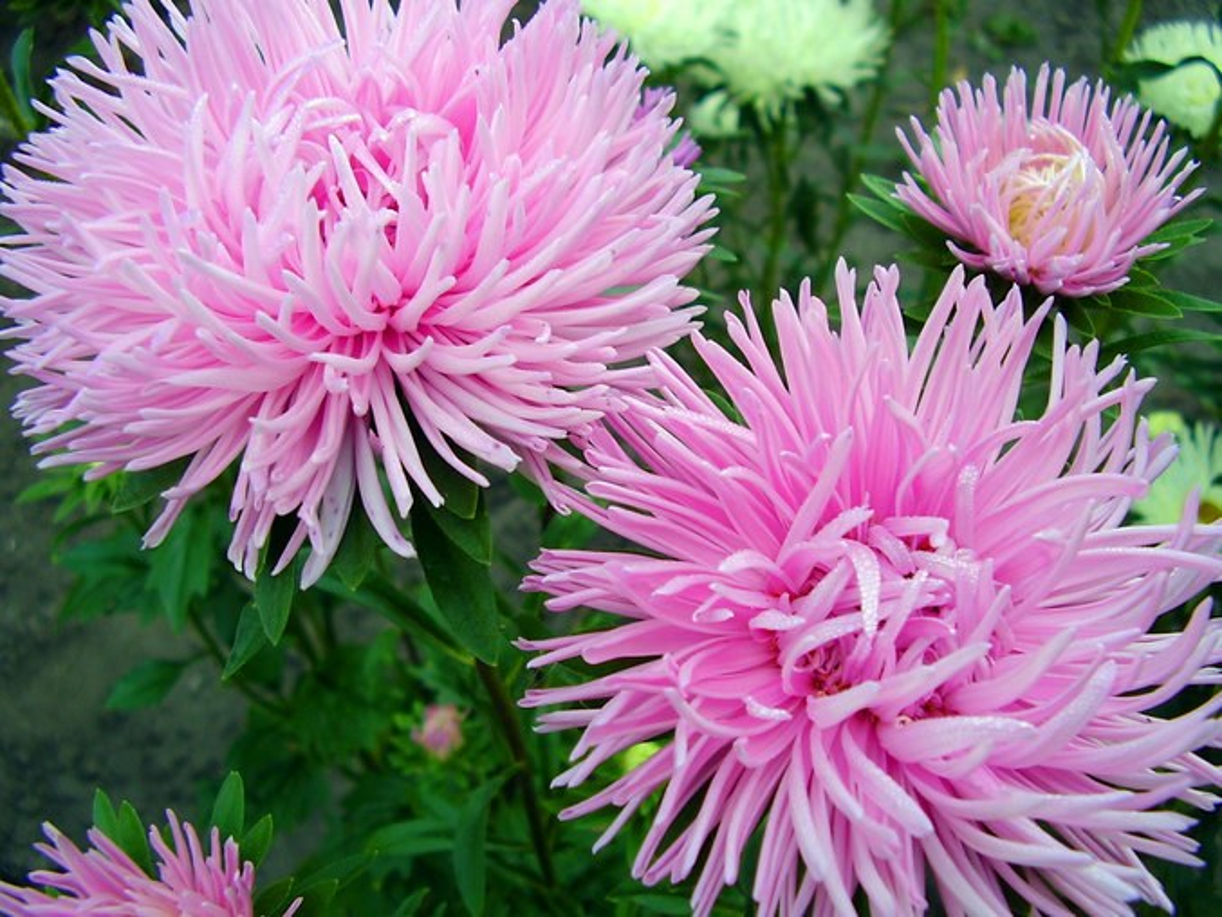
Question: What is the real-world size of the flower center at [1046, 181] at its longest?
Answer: ~2.0cm

